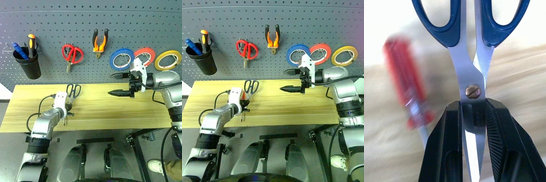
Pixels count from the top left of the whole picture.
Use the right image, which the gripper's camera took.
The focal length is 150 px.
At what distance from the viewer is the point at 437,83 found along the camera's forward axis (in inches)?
5.57

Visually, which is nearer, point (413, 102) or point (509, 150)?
point (509, 150)

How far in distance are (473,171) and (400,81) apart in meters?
0.096

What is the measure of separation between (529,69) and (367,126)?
0.169 metres

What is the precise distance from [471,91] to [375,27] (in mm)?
112

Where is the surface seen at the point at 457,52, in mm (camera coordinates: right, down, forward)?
(2, -23, 89)

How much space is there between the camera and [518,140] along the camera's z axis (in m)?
0.063

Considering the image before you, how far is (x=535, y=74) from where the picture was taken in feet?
0.516

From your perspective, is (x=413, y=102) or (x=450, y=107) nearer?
(x=450, y=107)

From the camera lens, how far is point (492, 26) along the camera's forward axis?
0.084m

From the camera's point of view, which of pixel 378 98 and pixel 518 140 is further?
pixel 378 98

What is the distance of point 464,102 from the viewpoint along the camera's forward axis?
9.6 centimetres

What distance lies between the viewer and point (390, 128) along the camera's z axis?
0.135 metres

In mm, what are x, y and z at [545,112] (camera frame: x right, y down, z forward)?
(96, 23, 154)

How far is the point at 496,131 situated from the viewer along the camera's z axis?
70mm

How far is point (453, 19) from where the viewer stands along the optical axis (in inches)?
3.27

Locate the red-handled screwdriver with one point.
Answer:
(406,91)

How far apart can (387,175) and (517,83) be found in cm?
15.2
